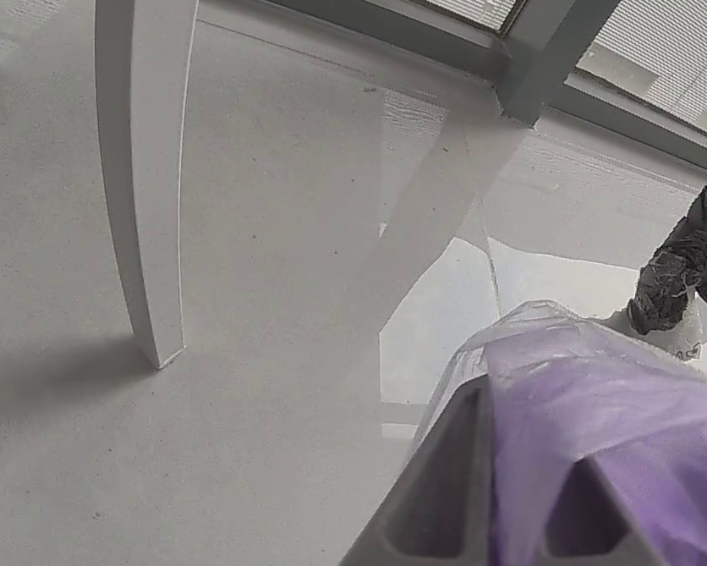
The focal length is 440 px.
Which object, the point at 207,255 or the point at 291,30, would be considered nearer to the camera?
the point at 207,255

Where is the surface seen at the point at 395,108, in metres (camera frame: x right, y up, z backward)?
(0.048, 0.227, -0.552)

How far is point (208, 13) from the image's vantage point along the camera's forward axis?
1.769 ft

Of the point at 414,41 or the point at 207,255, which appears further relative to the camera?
the point at 414,41

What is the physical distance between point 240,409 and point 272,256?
0.429 feet

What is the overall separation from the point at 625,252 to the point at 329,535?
19.66 inches

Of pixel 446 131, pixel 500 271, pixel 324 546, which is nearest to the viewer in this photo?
pixel 324 546

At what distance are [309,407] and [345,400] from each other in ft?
0.089

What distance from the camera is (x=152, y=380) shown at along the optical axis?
0.316 m

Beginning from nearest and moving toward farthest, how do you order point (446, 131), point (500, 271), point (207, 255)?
point (207, 255) < point (500, 271) < point (446, 131)

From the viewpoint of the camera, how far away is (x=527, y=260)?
47.6 centimetres

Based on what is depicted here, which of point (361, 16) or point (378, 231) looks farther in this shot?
point (361, 16)

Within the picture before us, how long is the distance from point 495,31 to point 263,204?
53.2 centimetres

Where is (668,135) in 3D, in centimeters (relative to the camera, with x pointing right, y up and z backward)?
(64.6, 28.1, -71.5)

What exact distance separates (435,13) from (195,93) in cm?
41.1

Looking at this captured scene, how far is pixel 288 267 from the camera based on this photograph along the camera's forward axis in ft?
1.289

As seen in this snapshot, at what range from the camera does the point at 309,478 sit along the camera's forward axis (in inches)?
12.29

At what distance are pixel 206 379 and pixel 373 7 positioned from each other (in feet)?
1.808

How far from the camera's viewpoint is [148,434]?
0.975ft

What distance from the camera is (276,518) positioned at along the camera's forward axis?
0.293 metres

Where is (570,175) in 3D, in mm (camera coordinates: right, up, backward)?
(324, 153, -593)

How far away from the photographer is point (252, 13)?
1.865 feet

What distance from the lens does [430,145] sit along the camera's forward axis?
534 mm
